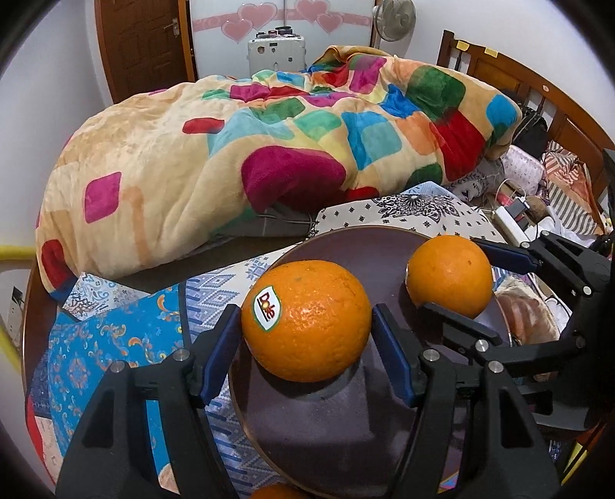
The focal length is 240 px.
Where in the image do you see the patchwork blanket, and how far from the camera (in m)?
[269,134], 0.328 m

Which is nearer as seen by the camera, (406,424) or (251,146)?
(406,424)

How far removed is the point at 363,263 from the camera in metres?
0.17

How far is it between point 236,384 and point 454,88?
2.163 feet

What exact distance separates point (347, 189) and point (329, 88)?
1.901 feet

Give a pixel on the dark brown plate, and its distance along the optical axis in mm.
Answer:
[346, 434], 106 mm

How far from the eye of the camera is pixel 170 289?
6.80 inches

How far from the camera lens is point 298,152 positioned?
0.995 feet

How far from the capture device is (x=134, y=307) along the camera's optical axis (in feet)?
0.51

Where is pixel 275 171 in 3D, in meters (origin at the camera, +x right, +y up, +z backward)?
(-0.042, 0.097, -0.288)

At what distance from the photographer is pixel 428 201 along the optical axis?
22.7 cm

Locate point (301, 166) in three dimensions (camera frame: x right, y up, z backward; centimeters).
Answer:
(-0.8, 10.7, -30.0)

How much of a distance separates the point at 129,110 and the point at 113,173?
0.30m

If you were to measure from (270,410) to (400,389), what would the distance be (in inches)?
3.19

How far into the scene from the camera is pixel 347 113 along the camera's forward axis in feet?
1.33

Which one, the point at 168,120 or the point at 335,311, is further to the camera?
the point at 168,120

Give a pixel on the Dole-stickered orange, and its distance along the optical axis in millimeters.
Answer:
[308, 320], 92 millimeters

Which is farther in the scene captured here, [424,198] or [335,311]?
[424,198]

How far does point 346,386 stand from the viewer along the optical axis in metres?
0.12

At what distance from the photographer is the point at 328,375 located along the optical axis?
95mm
